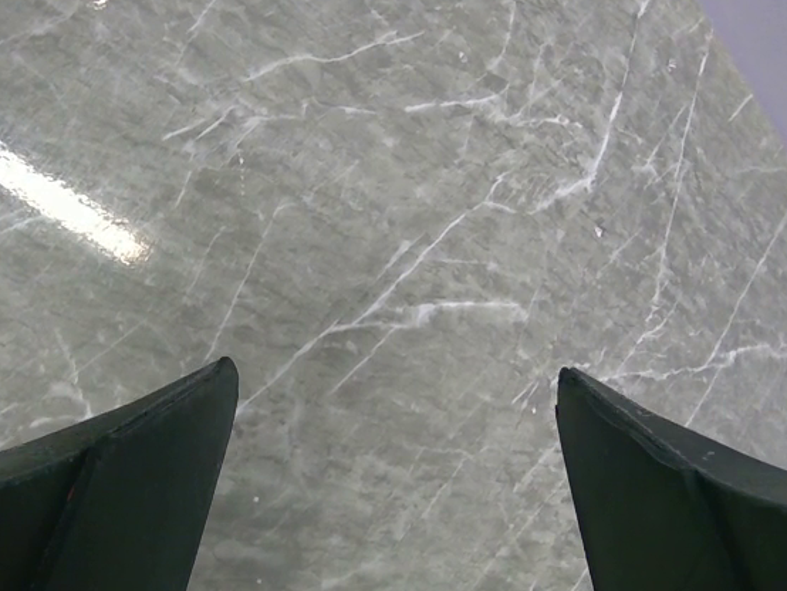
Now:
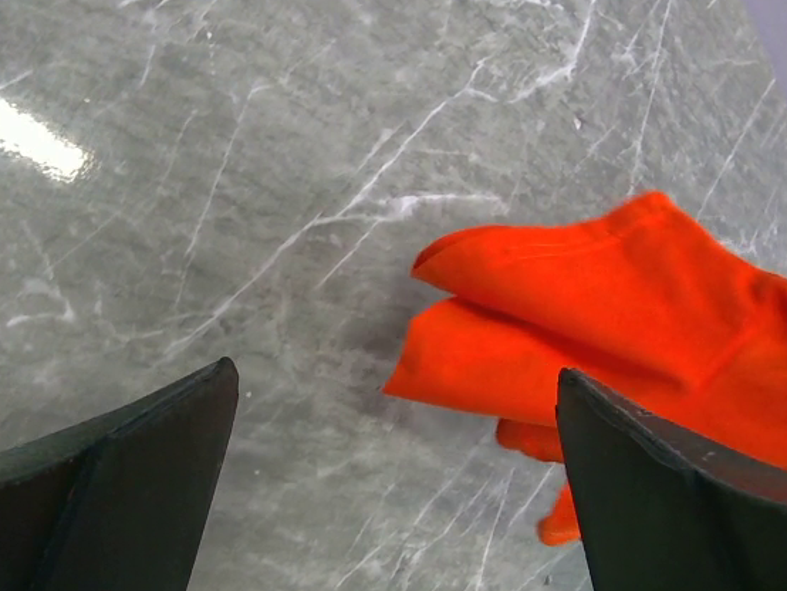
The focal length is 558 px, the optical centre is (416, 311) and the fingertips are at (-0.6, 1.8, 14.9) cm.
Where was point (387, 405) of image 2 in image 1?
[398, 513]
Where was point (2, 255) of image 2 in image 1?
[33, 360]
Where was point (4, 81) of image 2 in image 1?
[56, 206]
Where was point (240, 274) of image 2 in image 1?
[255, 380]
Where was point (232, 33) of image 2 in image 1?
[262, 158]
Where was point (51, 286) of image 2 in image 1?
[75, 389]
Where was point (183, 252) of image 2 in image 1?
[202, 358]
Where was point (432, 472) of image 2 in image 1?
[444, 586]
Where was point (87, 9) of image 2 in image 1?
[134, 142]
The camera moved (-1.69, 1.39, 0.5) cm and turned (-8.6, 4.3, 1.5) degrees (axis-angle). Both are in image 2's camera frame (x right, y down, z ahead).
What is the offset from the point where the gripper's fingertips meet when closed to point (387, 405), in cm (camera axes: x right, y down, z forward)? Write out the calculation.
Match in image 1: (398, 513)
Lens distortion: small
Corrected for the turn = (398, 513) rotated by (8.6, -4.3, -1.5) degrees = (361, 424)
Disparity in x = 361 - 387 = -26 px
Pixels from centre = 361 - 416 = -55 px
Depth = (focal length * move right - pixels from centre * move ahead) / disparity = (558 * (-1.69) - (-55) * 0.5) / (-26) = (-943.02 - (-27.5)) / (-26) = -915.52 / (-26) = 35.2 cm
Right of the camera = (x - centre x) * depth / focal length = (387 - 416) * 35.2 / 558 = -1.8 cm
Down from the camera = (y - centre y) * depth / focal length = (405 - 311) * 35.2 / 558 = 5.9 cm
Offset = (right, down, depth) - fingertips = (-1.8, 5.9, 35.2) - (-0.6, 1.8, 14.9) = (-1.2, 4.1, 20.3) cm
Is that point where the fingertips would close? no
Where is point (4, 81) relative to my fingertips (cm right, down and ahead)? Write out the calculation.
Match in image 1: (56, 206)
Lens distortion: small
Corrected for the turn = (56, 206) rotated by (8.6, -4.3, -1.5) degrees = (-27, 119)
Disparity in y = 119 - 81 = 38 px
Pixels from centre = 119 - 311 = -192 px
Depth = (focal length * move down - pixels from centre * move ahead) / disparity = (558 * 1.39 - (-192) * 0.5) / 38 = (775.62 - (-96)) / 38 = 871.62 / 38 = 22.9 cm
Right of the camera: about -17.2 cm
Down from the camera: about -9.6 cm
Offset = (right, down, depth) - fingertips = (-17.2, -9.6, 22.9) - (-0.6, 1.8, 14.9) = (-16.6, -11.4, 8.0) cm
Is that point where the fingertips would close? no
